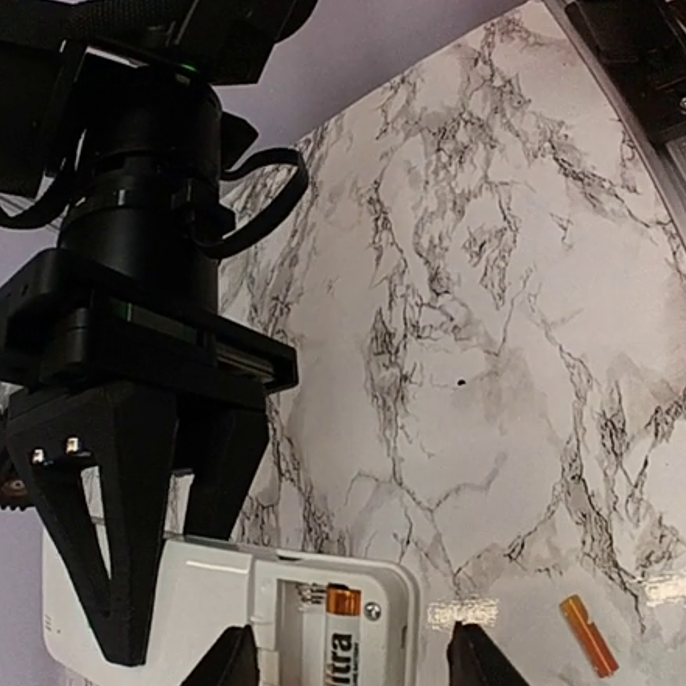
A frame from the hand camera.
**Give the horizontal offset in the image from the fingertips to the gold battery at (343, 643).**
Left by 0.2 cm

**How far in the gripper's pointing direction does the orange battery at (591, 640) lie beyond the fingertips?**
Approx. 7.5 cm

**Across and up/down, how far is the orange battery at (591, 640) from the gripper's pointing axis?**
Right by 11.2 cm and down by 10.8 cm

